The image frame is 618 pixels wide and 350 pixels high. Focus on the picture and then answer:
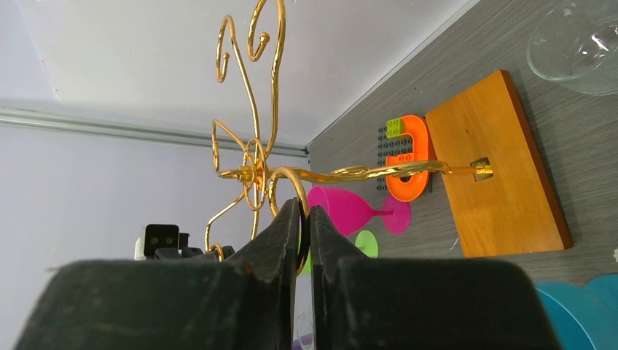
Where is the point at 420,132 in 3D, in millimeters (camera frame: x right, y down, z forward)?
(176, -70, 505)

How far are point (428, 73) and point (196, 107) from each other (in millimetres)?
490

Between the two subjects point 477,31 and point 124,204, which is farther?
point 124,204

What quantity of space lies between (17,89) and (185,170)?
1.156ft

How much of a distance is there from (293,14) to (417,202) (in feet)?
1.185

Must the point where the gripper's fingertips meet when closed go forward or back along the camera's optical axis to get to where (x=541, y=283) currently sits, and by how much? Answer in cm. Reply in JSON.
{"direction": "forward", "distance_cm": 7.0}

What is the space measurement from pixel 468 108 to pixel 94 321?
1.551 feet

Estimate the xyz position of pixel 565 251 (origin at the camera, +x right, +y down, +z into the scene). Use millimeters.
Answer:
(273, 81, 334)

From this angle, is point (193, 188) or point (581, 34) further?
point (193, 188)

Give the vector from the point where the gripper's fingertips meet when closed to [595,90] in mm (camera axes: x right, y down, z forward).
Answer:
(246, -90, 116)

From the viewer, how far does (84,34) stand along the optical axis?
1.609ft

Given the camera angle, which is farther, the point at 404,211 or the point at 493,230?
the point at 404,211

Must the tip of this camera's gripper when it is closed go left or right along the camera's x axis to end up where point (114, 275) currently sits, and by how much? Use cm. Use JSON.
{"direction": "left", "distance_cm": 1.8}

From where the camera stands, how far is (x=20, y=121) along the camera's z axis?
662 mm

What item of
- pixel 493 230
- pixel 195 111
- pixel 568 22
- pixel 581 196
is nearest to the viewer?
pixel 568 22

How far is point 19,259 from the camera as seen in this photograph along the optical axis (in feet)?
2.015

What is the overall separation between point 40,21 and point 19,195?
1.241ft

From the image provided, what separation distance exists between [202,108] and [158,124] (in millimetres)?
134

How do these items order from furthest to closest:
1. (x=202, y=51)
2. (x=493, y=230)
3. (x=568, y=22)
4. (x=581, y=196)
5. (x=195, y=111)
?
(x=195, y=111), (x=202, y=51), (x=493, y=230), (x=581, y=196), (x=568, y=22)

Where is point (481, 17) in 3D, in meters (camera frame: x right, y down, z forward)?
(0.243, -0.227, 0.445)

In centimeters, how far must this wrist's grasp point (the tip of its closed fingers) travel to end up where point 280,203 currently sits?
77.2

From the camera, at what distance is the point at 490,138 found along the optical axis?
15.63 inches

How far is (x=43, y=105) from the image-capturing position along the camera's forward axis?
65.2 centimetres

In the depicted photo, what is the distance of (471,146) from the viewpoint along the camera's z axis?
419mm

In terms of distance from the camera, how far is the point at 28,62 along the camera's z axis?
536 millimetres

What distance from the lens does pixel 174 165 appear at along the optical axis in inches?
31.46

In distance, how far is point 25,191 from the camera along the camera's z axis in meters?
0.647
